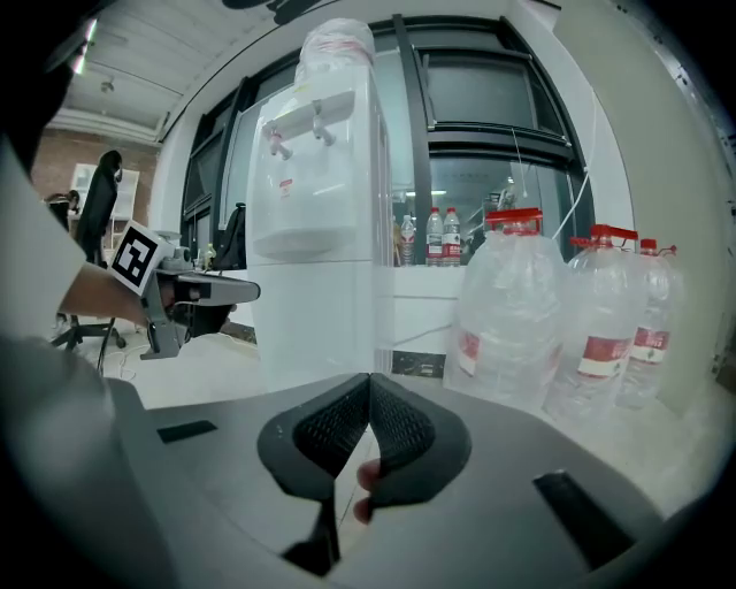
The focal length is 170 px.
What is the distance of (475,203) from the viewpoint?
0.775 metres

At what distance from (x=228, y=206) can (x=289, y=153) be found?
4.805 feet

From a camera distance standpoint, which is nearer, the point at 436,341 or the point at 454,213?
the point at 436,341

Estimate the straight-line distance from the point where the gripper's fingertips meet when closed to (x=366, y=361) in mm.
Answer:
218

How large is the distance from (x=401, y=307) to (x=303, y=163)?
0.479 metres

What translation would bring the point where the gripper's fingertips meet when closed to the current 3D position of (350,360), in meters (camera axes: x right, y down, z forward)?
(-0.030, 0.086, 0.209)

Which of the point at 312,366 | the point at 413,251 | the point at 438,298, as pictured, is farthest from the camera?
the point at 413,251

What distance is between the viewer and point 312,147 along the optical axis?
0.303 metres

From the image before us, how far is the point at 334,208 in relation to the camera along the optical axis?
301 mm

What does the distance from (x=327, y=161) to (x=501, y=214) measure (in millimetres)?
351

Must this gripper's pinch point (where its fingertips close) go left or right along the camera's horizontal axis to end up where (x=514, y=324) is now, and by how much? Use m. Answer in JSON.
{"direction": "right", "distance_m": 0.264}

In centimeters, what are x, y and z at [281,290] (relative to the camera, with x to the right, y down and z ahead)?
(-17.9, 0.6, 33.1)

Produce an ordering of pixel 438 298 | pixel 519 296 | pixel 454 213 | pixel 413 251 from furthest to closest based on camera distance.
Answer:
1. pixel 413 251
2. pixel 454 213
3. pixel 438 298
4. pixel 519 296

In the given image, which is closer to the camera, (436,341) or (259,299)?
(259,299)

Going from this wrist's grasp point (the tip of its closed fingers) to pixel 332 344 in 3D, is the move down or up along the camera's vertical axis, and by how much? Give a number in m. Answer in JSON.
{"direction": "down", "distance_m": 0.056}

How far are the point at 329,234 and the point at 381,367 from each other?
0.971 feet

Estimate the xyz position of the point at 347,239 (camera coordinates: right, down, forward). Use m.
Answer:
(-0.036, -0.079, 0.279)

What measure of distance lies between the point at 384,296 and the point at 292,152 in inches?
15.44

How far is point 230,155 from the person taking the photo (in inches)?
44.85

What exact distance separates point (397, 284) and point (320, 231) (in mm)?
341

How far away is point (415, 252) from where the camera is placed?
77.6cm

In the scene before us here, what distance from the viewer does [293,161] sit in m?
0.318

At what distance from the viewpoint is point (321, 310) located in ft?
1.027

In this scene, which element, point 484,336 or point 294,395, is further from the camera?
point 484,336

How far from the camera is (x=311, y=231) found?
0.875ft

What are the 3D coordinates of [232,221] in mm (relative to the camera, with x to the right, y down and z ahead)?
(-946, -458, 980)

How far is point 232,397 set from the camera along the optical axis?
0.424 m
